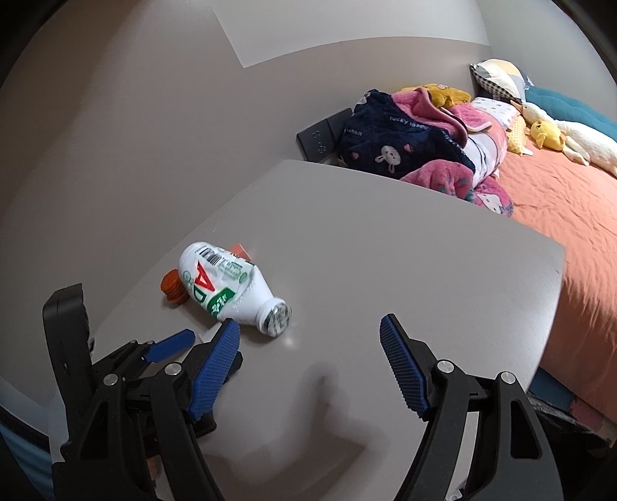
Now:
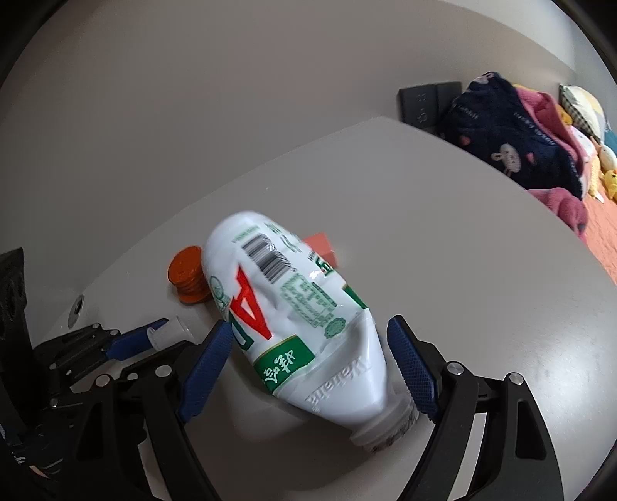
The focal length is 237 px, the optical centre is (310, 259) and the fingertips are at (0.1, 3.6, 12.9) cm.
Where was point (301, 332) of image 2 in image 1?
[228, 284]
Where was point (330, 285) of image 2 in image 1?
[239, 261]
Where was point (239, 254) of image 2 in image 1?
[198, 256]
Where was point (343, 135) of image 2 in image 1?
[260, 182]
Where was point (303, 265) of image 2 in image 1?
[227, 255]
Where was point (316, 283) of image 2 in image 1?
[233, 261]
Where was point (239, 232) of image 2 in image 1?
[196, 248]
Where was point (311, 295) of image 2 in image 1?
[231, 266]
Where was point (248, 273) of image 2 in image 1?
[202, 264]
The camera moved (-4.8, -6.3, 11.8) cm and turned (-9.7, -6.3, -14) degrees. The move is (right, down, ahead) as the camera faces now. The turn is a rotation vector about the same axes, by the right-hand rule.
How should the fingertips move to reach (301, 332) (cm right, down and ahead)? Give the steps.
In image 1: (228, 284)
Lens distortion: small
Without the rotation = (228, 284) rotated by (9.7, 6.3, 14) degrees = (257, 227)
Shift in y = 227 - 332 = -105 px
Pixels from centre = 227 - 259 = -32 px
Depth = (focal length * move down - pixels from centre * move ahead) / shift = (237 * (-6.3) - (-32) * 11.8) / (-105) = (-1493.1 - (-377.6)) / (-105) = -1115.5 / (-105) = 10.6 cm
Right of the camera = (x - centre x) * depth / focal length = (301 - 310) * 10.6 / 237 = -0.4 cm
Down from the camera = (y - centre y) * depth / focal length = (332 - 259) * 10.6 / 237 = 3.3 cm
Offset = (right, down, depth) - fingertips = (-0.4, 3.3, 10.6) - (0.1, 3.6, 12.9) = (-0.5, -0.3, -2.3) cm
Between the fingers? yes
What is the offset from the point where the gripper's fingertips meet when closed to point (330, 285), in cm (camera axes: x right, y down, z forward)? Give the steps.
In image 1: (239, 261)
Lens distortion: small
Without the rotation = (239, 261) rotated by (9.7, 6.3, 14) degrees = (272, 207)
Shift in y = 207 - 285 = -78 px
Pixels from centre = 207 - 259 = -52 px
Depth = (focal length * move down - pixels from centre * move ahead) / shift = (237 * (-6.3) - (-52) * 11.8) / (-78) = (-1493.1 - (-613.6)) / (-78) = -879.5 / (-78) = 11.3 cm
Right of the camera = (x - centre x) * depth / focal length = (330 - 310) * 11.3 / 237 = 1.0 cm
Down from the camera = (y - centre y) * depth / focal length = (285 - 259) * 11.3 / 237 = 1.2 cm
Offset = (right, down, depth) - fingertips = (1.0, 1.2, 11.3) - (0.1, 3.6, 12.9) = (0.9, -2.4, -1.6) cm
Between the fingers? no
